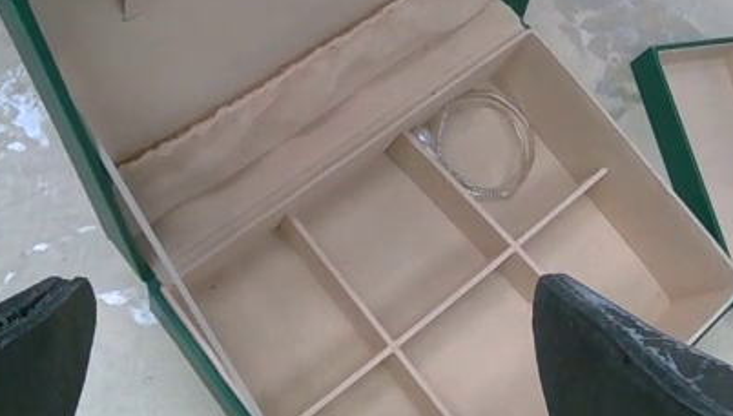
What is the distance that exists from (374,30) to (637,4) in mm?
244

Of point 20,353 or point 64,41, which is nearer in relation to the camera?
point 20,353

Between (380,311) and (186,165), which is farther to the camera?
(380,311)

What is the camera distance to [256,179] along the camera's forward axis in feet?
1.116

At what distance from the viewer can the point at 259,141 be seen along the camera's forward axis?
329mm

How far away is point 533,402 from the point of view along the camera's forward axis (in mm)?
399

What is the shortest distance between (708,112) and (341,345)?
0.272 m

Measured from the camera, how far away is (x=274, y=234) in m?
0.391

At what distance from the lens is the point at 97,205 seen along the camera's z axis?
0.282 metres

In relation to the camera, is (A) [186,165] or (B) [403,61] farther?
(B) [403,61]

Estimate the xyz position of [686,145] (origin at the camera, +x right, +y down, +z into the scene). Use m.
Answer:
(0.183, -0.036, 0.449)

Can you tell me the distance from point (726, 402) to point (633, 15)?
1.463ft

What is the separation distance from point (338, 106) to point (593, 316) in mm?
254

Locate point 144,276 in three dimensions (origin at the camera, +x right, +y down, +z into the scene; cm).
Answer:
(-8.9, 2.7, 31.6)

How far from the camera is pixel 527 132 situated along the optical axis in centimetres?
43.8

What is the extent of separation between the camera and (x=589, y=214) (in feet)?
1.404

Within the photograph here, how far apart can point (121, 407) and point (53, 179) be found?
0.374 feet

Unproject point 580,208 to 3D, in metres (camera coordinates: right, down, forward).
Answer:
(0.116, 0.000, 0.428)

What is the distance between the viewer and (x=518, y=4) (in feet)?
1.282

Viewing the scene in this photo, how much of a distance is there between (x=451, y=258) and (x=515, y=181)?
0.192 feet

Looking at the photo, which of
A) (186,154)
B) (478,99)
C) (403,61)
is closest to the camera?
(186,154)

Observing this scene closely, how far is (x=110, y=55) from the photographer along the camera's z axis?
234 mm

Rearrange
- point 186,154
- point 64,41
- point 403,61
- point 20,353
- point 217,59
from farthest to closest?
point 403,61
point 186,154
point 217,59
point 64,41
point 20,353
